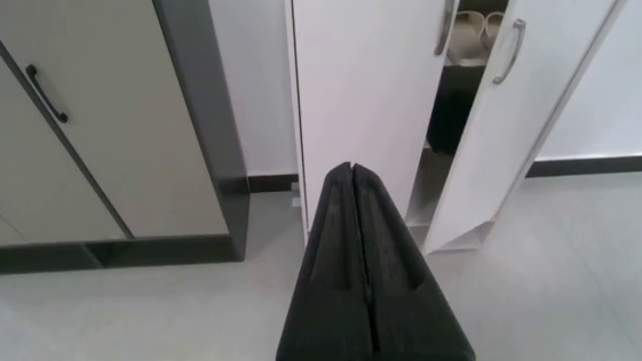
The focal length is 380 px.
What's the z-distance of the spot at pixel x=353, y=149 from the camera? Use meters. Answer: 0.805 meters
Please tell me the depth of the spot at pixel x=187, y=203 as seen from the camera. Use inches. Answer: 35.2 inches
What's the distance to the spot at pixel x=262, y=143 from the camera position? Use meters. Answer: 1.158 meters
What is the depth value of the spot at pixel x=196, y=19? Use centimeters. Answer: 73.1 centimeters
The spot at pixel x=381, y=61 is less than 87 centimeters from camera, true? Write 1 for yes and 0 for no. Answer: 1
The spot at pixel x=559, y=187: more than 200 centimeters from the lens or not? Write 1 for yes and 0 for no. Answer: 0
